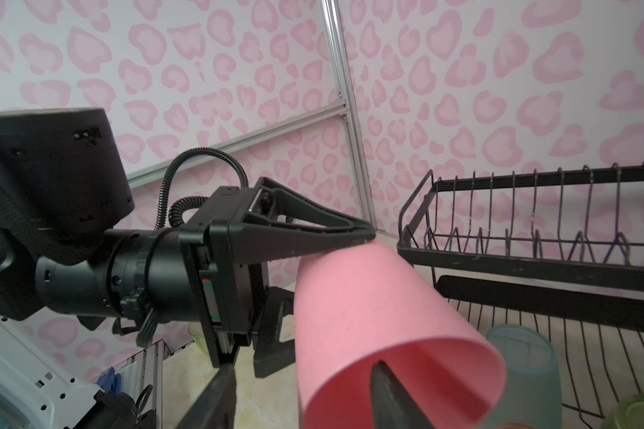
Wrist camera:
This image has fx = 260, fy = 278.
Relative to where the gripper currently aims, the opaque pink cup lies 28 mm to the right and 16 mm up.
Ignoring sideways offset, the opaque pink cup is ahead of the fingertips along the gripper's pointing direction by 13 mm.
